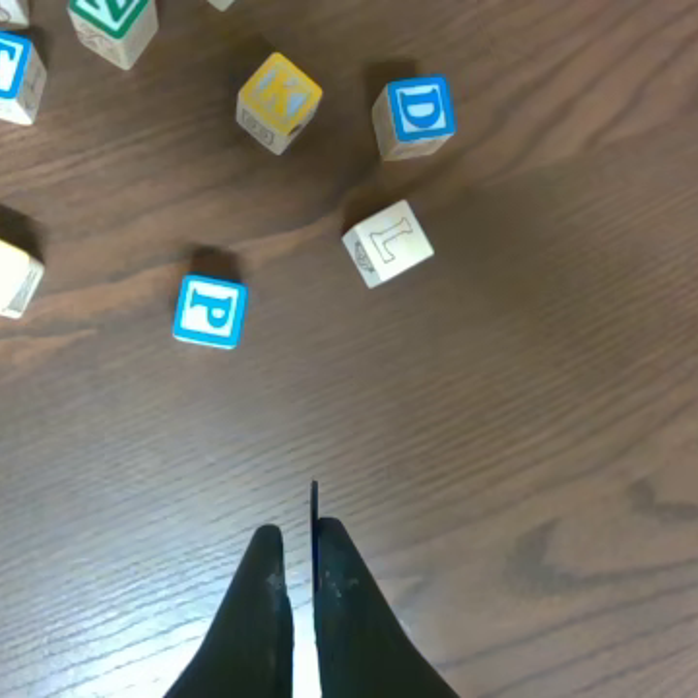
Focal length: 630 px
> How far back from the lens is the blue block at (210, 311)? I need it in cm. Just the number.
29.3
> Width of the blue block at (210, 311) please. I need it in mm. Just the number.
30
